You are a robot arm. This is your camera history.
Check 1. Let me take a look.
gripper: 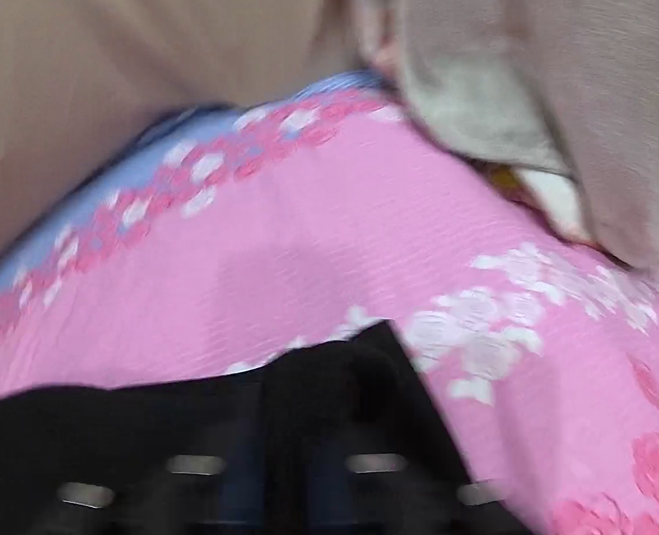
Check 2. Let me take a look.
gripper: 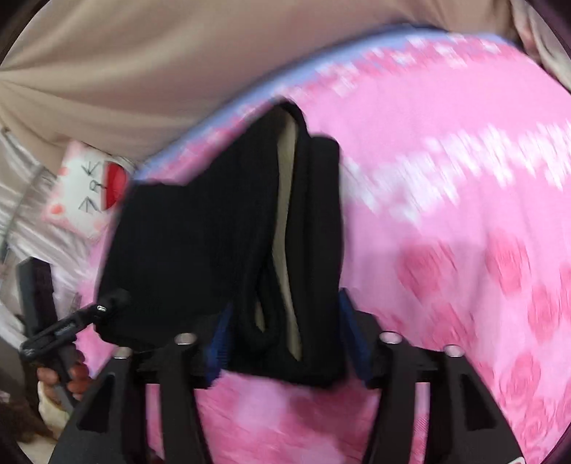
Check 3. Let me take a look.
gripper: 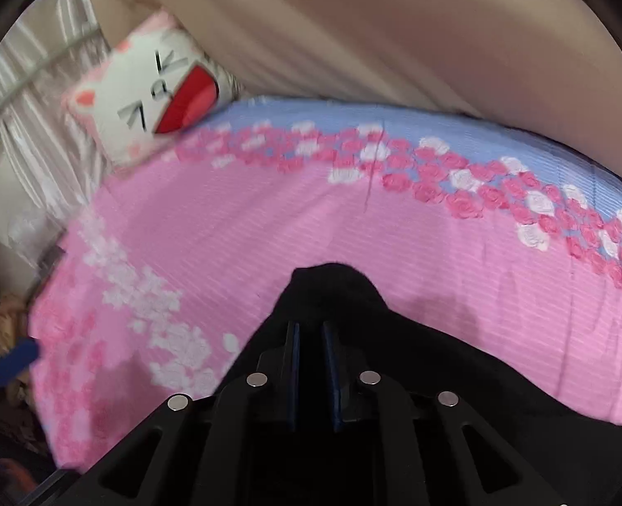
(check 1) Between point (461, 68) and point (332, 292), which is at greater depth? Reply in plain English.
Farther: point (461, 68)
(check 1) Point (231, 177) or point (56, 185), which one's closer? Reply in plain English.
Point (231, 177), by the look of it.
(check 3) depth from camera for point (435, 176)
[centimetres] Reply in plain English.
22.0 centimetres.
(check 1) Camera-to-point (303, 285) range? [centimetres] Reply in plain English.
20.0 centimetres, roughly.
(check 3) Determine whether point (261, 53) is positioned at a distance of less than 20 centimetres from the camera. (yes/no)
no
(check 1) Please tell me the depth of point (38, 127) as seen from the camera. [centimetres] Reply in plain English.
I'd say 29.1 centimetres.
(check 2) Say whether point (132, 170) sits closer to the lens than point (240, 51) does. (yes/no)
no
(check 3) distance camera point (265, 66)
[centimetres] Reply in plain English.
About 36.8 centimetres from the camera.
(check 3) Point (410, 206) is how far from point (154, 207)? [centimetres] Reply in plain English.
Somewhere around 32.2 centimetres.
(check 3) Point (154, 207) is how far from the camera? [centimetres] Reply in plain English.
Around 30.7 centimetres.
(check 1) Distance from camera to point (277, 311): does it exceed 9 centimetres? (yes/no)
yes
